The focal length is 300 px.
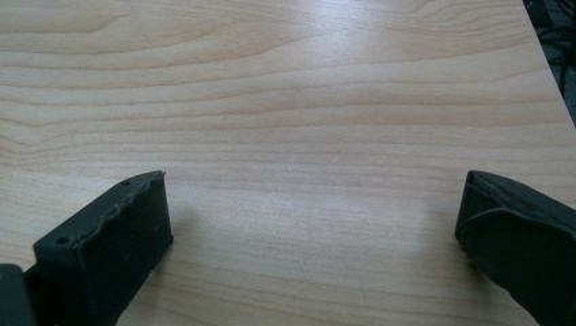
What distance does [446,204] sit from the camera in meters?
0.13

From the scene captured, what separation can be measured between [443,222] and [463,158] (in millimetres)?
35

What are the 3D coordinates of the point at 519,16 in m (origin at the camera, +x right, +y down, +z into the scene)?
(0.144, -0.091, 0.181)

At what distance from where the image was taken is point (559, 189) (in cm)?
13.1

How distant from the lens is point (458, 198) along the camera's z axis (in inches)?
5.10

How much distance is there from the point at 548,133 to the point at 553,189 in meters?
0.03

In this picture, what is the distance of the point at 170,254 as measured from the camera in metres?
0.12

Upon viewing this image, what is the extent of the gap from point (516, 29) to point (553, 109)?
0.196 feet

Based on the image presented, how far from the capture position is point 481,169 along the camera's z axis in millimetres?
136

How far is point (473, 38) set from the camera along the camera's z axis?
0.570ft

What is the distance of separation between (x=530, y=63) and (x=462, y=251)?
12.2 centimetres

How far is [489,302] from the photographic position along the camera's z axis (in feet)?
0.36

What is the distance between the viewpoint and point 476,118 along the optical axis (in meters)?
0.15

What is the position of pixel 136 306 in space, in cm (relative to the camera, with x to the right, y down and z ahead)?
(-5.8, 5.5, 11.3)

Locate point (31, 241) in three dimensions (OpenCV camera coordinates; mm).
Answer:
(-109, 33, 125)

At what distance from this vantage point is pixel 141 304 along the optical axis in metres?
0.11
